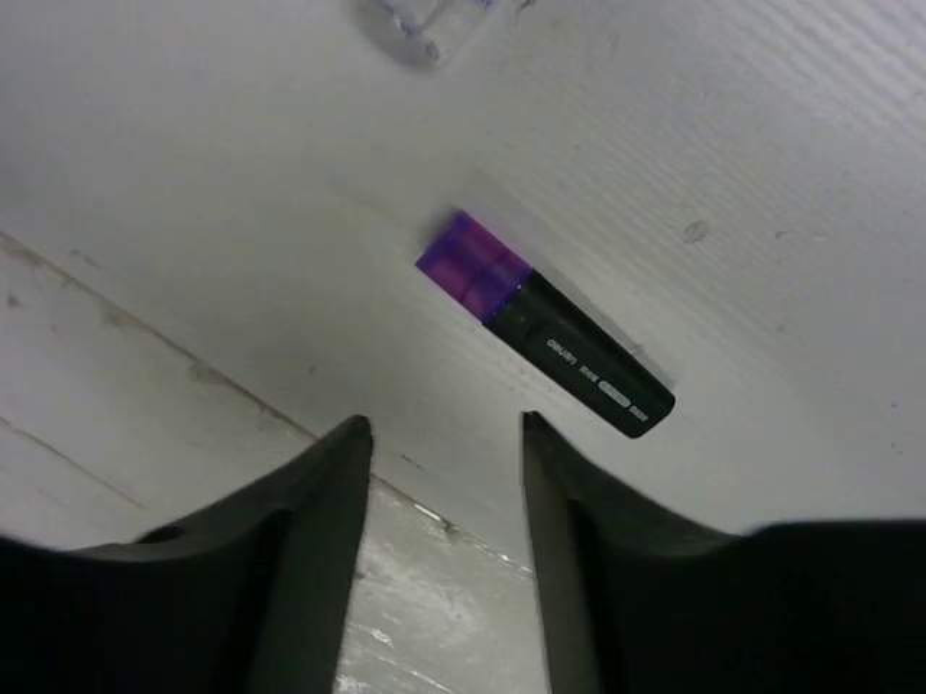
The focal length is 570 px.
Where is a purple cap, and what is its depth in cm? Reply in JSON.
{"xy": [468, 260], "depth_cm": 18.9}
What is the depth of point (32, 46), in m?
0.20
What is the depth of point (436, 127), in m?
0.19
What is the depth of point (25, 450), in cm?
28.2
